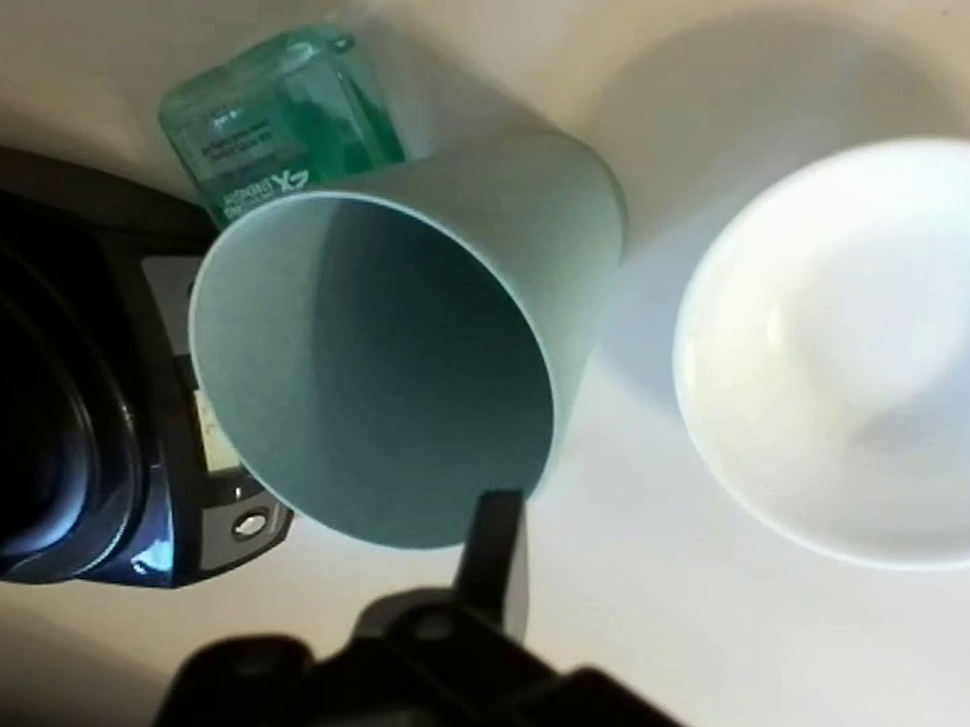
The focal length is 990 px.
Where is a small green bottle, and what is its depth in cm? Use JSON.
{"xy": [276, 125], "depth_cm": 29.1}
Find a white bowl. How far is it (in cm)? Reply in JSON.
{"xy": [920, 336], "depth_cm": 30.8}
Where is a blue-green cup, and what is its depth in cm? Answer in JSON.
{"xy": [395, 303], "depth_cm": 29.2}
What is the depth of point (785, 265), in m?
0.300
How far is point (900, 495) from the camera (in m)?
0.318
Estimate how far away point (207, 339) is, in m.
0.221
